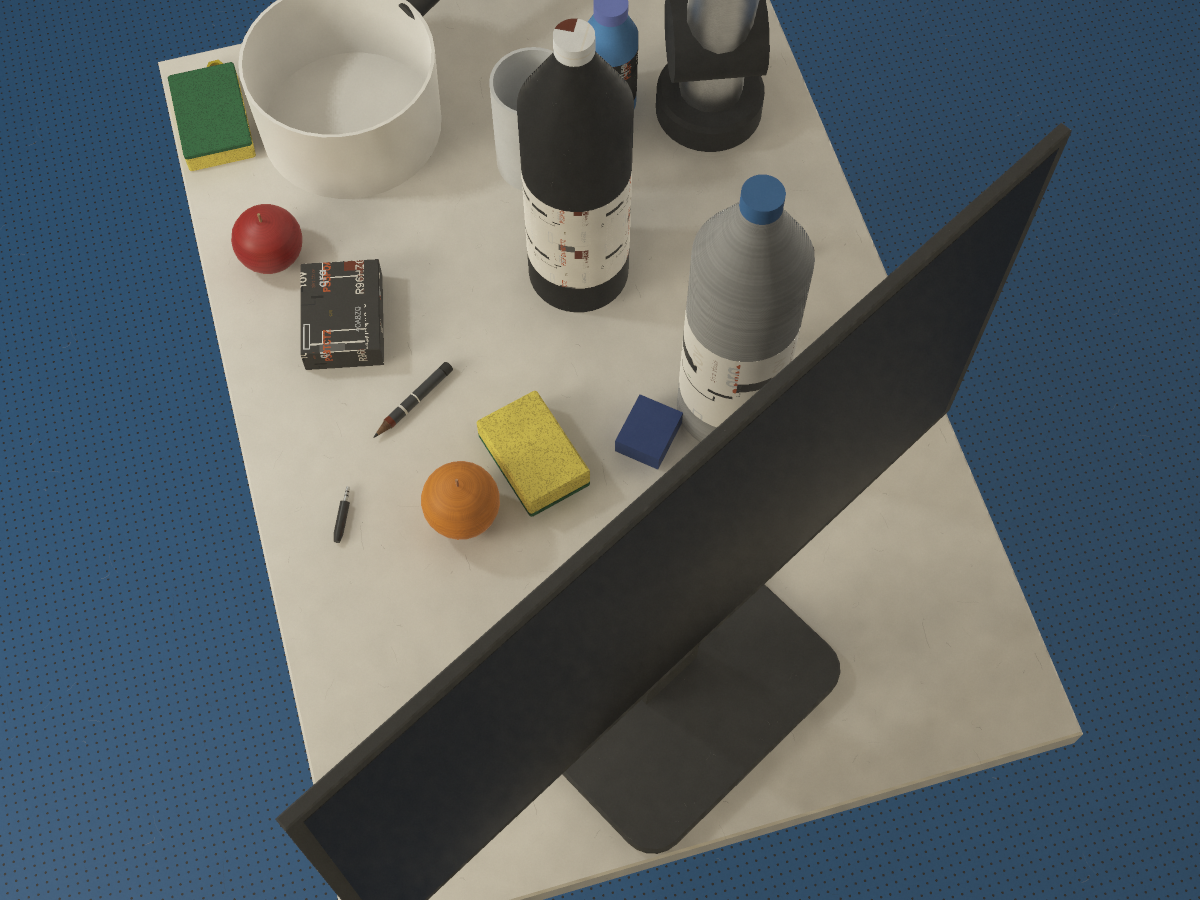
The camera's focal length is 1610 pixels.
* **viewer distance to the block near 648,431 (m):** 1.32
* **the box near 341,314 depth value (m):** 1.36
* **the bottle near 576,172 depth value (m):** 1.21
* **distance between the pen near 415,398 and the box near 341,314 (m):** 0.10
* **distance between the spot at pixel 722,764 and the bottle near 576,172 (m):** 0.46
